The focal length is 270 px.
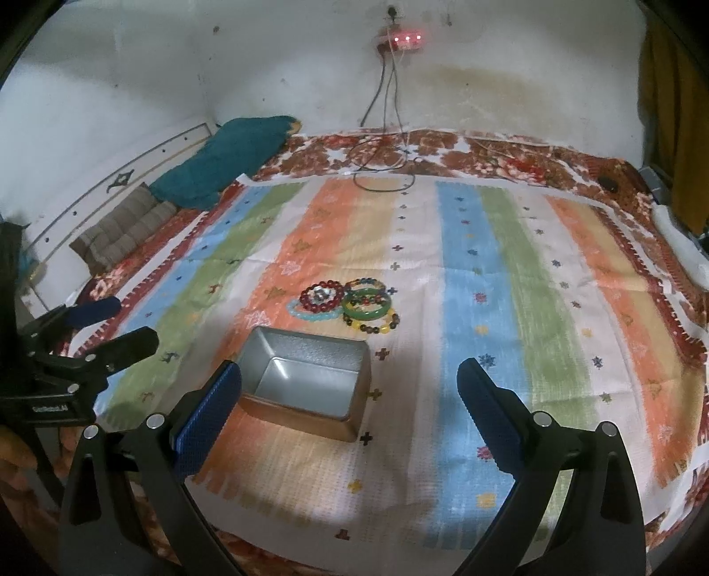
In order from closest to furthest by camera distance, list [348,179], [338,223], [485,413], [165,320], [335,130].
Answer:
1. [485,413]
2. [165,320]
3. [338,223]
4. [348,179]
5. [335,130]

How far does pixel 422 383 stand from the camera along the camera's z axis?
0.994 ft

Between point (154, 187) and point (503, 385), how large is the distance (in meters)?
1.168

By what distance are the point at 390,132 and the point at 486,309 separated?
34.37 inches

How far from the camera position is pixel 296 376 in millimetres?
324

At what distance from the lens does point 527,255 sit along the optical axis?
1.479 ft

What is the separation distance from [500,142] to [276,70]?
0.966m

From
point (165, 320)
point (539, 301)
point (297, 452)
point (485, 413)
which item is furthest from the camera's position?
point (165, 320)

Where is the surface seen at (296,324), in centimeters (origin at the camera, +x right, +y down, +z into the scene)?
(-8.4, 5.0, 39.4)

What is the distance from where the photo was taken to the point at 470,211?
0.579 metres

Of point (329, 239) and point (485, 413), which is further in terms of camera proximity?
point (329, 239)

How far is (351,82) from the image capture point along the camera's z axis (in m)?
0.853

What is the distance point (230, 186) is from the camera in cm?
80.3

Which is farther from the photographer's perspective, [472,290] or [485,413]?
[472,290]

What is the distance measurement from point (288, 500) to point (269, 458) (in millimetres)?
54

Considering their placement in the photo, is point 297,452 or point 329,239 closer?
point 297,452

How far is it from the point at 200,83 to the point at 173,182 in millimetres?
689

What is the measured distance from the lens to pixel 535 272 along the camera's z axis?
16.32 inches

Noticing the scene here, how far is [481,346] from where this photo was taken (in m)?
0.328

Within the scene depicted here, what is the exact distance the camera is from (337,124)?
3.310 ft

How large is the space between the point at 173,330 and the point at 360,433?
36.0 cm

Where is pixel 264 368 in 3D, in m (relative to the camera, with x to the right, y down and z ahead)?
(-0.115, 0.101, 0.328)

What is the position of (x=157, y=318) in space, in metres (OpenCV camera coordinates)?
(-0.379, 0.055, 0.425)
